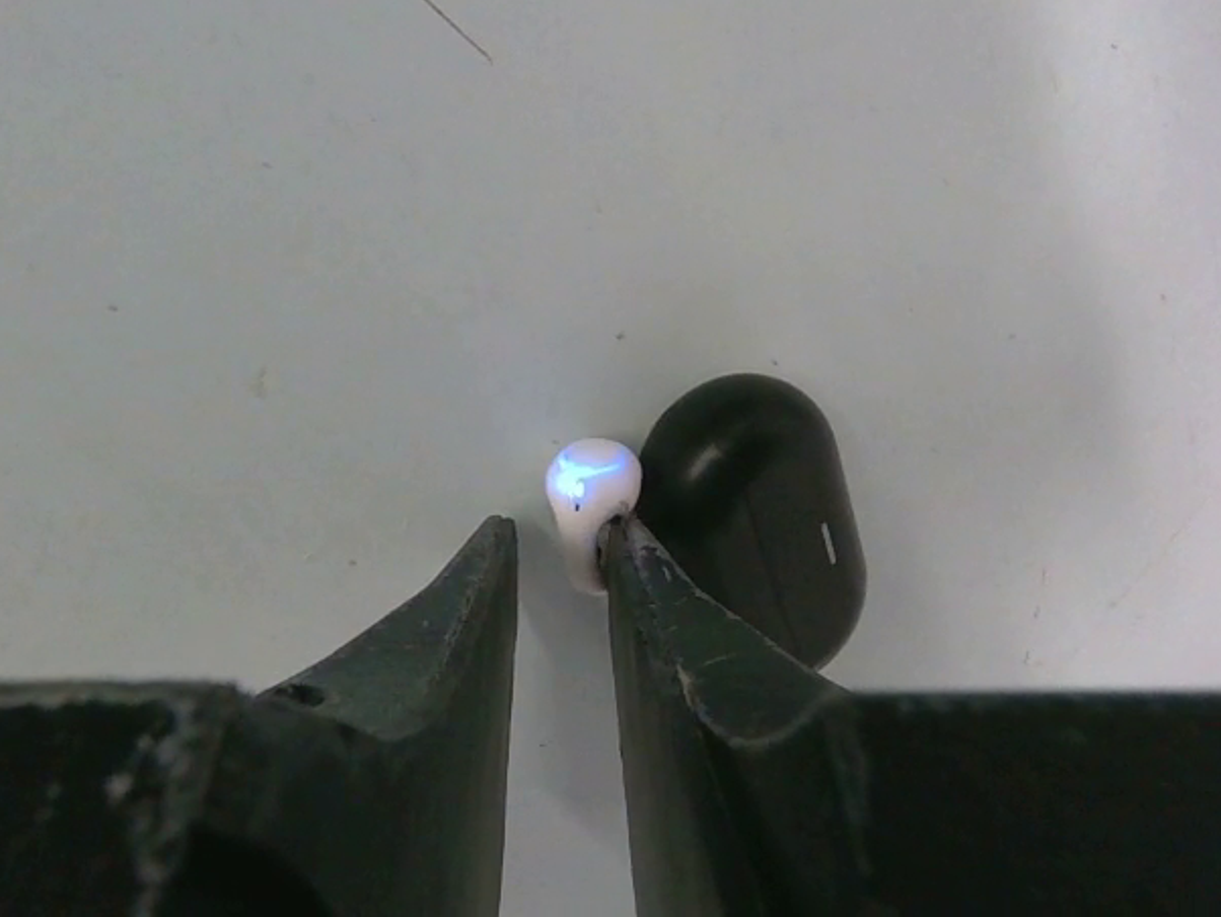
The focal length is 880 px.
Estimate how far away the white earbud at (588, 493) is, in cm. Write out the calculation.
True size ≈ 2.2 cm
Opposite edges: (565, 561), (607, 441)
Size in pixels = √((607 - 565)² + (561 - 441)²) = 127 px
Depth = focal length × true size / size in pixels = 880 × 2.2 / 127 = 15.2 cm
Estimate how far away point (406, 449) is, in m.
0.139
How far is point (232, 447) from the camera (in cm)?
12.7
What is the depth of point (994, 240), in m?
0.187
